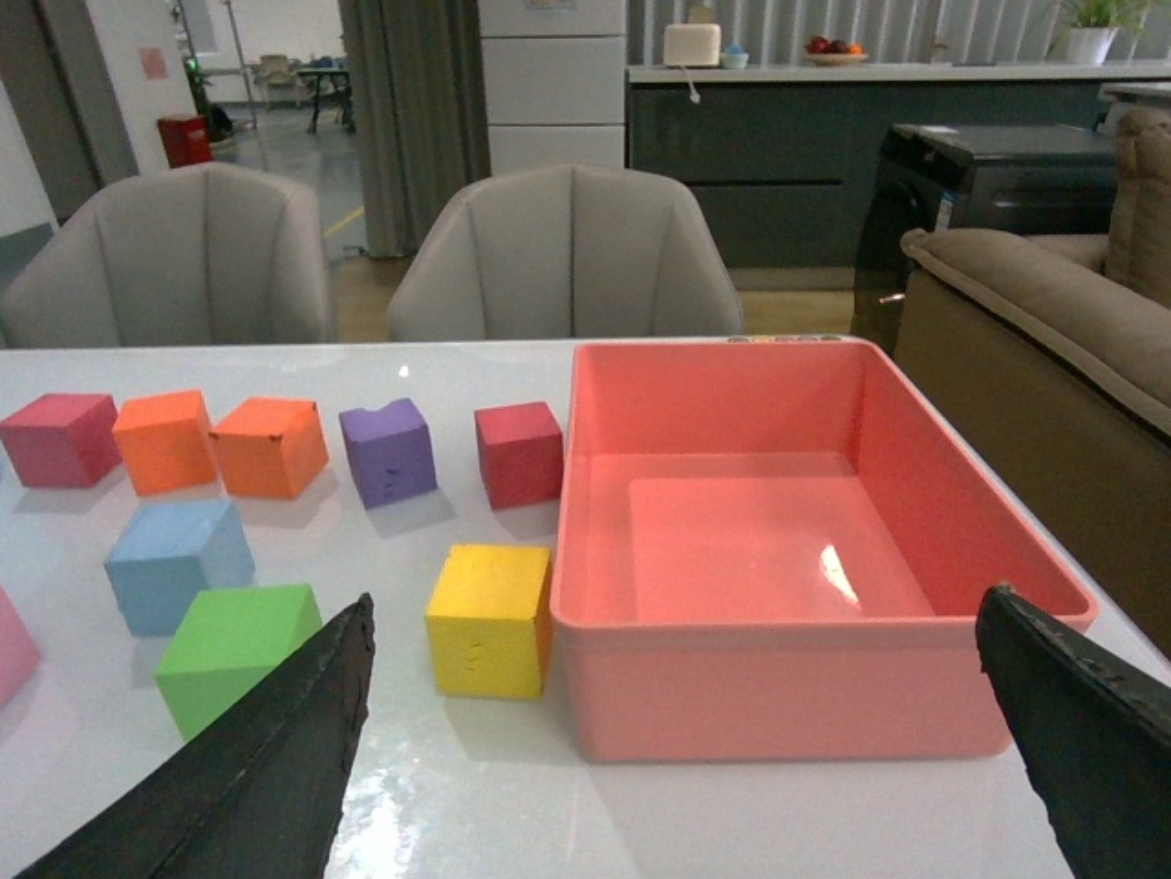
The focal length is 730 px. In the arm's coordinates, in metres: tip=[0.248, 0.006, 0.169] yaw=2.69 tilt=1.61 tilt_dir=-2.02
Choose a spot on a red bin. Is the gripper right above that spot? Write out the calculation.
Red bin: at (604, 552)
Spot straight below the gripper: below the picture
Offset right in the picture ≈ -0.005 m
Offset up in the picture ≈ 0.360 m
Picture right, in the arm's axes = (cos(yaw), sin(yaw)) = (cos(2.69), sin(2.69)) = (-0.900, 0.436)
Picture up, in the arm's axes = (-sin(yaw), cos(yaw)) = (-0.436, -0.900)
Move = offset right × picture right + offset up × picture up = -0.005 × (-0.900, 0.436) + 0.360 × (-0.436, -0.900) = (-0.152, -0.326) m
New position = tip + move = (0.248, 0.006) + (-0.152, -0.326) = (0.096, -0.320) m
Length of the move = √((-0.152)² + (-0.326)²) = 0.360 m
Lined up (within 0.02 m)? 0.360 ≥ 0.02, so no
